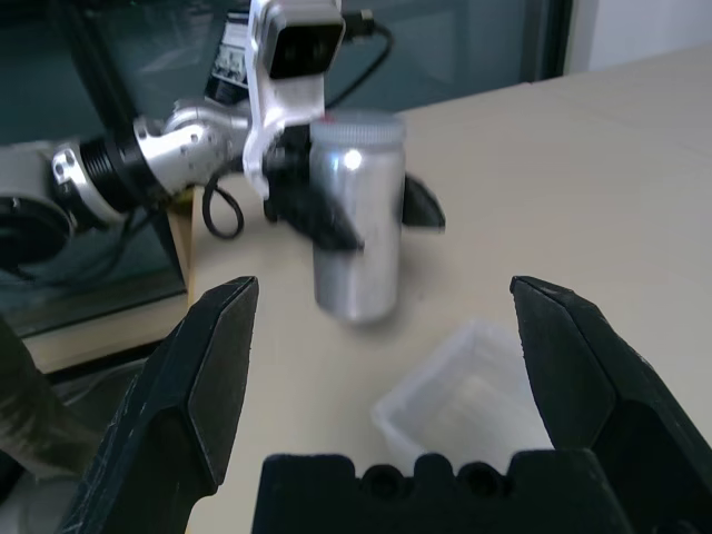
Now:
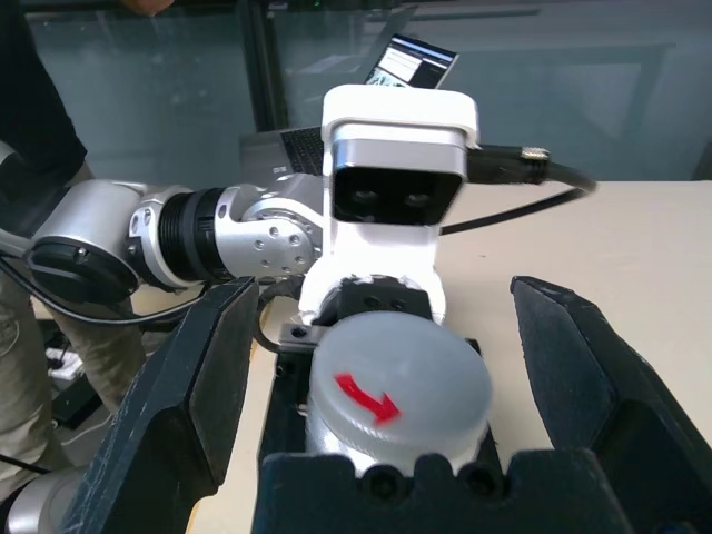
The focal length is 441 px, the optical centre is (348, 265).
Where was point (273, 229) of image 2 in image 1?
[193, 136]
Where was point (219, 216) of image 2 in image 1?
[141, 137]
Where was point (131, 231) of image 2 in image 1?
[58, 176]
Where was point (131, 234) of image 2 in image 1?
[59, 178]
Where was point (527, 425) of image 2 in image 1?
[441, 277]
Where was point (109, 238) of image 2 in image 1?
[34, 190]
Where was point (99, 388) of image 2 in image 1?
[14, 452]
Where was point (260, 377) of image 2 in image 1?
hidden
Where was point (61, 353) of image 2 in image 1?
out of view
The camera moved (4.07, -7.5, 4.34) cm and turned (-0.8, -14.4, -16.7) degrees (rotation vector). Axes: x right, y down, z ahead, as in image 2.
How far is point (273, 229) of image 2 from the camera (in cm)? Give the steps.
Same point in image 1: (193, 136)
Lens distortion: small
Corrected for the turn = (193, 136) rotated by (0.8, 14.4, 16.7) degrees = (350, 113)
Parallax in y = 113 - 229 = -116 px
Pixels from centre = 113 - 265 = -152 px
Depth = (focal length × move down - pixels from centre × move ahead) / parallax = (441 × (-7.5) - (-152) × 4.34) / (-116) = (-3307.5 - (-659.68)) / (-116) = -2647.82 / (-116) = 22.8 cm
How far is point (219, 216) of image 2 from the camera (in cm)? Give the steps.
Same point in image 1: (141, 137)
Lens distortion: small
Corrected for the turn = (141, 137) rotated by (0.8, 14.4, 16.7) degrees = (304, 104)
Parallax in y = 104 - 216 = -112 px
Pixels from centre = 104 - 265 = -161 px
Depth = (focal length × move down - pixels from centre × move ahead) / parallax = (441 × (-7.5) - (-161) × 4.34) / (-112) = (-3307.5 - (-698.74)) / (-112) = -2608.76 / (-112) = 23.3 cm
